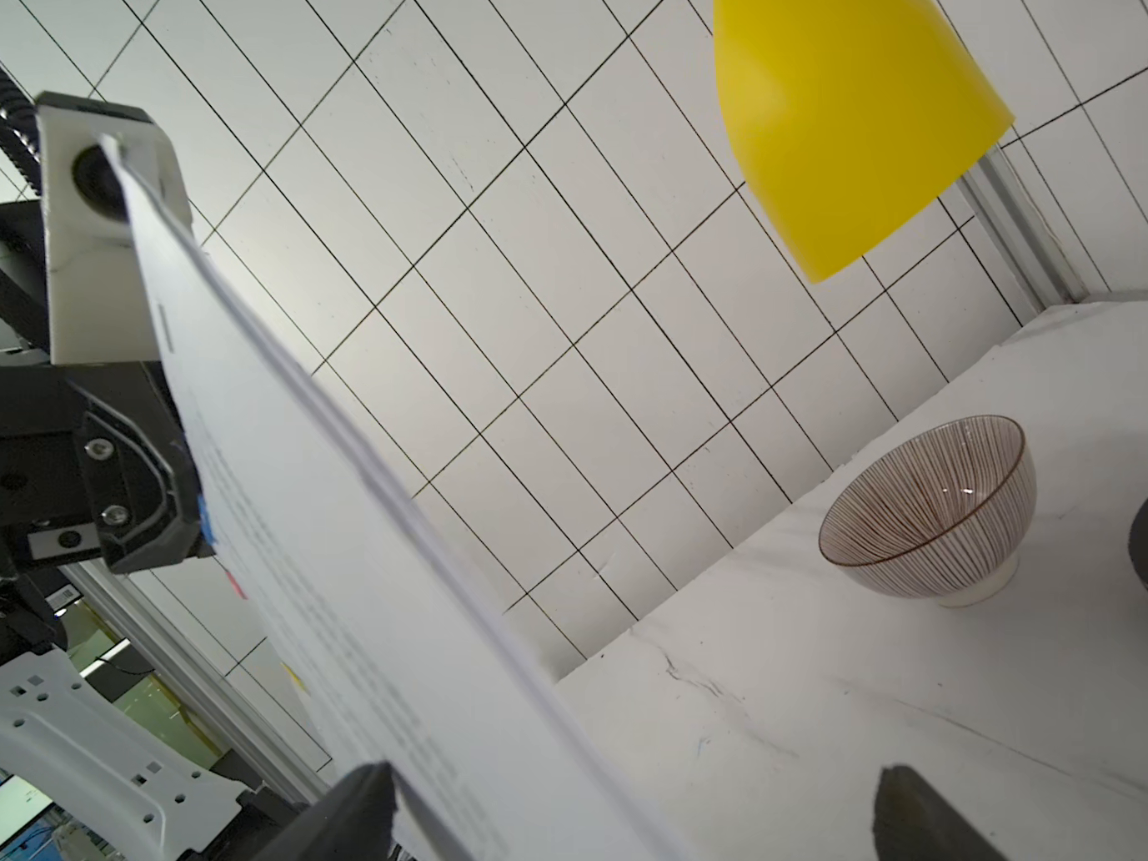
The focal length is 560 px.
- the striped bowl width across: 106 mm
